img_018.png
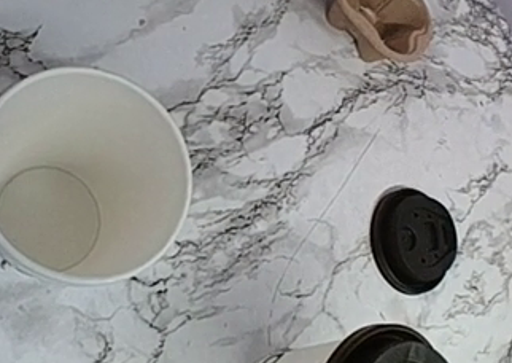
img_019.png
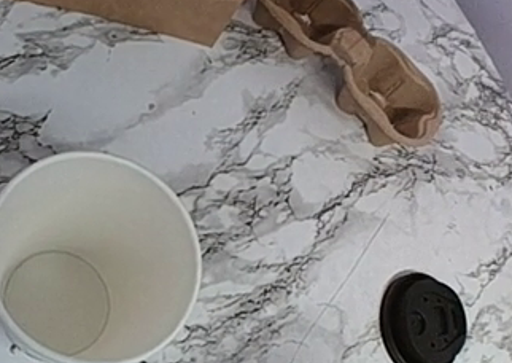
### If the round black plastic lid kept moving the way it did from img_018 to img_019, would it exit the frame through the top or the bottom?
the bottom

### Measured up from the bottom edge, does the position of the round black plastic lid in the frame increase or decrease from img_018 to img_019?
decrease

